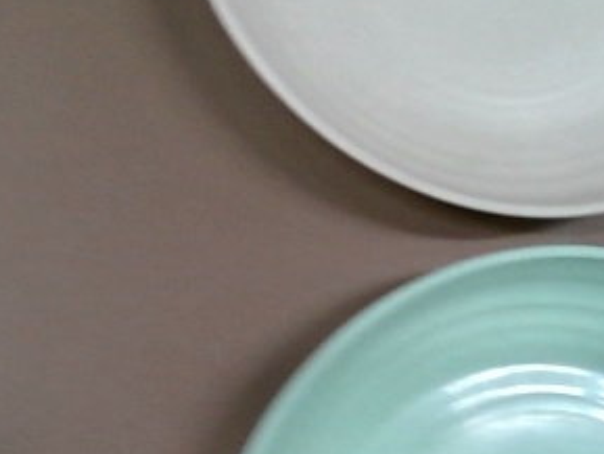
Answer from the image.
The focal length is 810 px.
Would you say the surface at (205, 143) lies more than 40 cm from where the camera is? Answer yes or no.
No.
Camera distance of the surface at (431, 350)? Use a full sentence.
The camera depth at the surface at (431, 350) is 22.5 cm.
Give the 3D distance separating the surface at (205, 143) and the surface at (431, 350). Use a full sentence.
The 3D distance between the surface at (205, 143) and the surface at (431, 350) comes to 8.8 cm.
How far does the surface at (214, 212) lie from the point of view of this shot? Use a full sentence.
The camera sees the surface at (214, 212) at a depth of 23.6 cm.
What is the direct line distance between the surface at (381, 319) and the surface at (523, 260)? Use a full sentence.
The straight-line distance between the surface at (381, 319) and the surface at (523, 260) is 4.3 cm.
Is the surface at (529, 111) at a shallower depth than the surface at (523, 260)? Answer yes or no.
No.
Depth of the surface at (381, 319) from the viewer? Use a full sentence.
The distance from the camera to the surface at (381, 319) is 21.0 cm.
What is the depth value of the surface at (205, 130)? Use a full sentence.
The distance from the camera to the surface at (205, 130) is 24.1 cm.
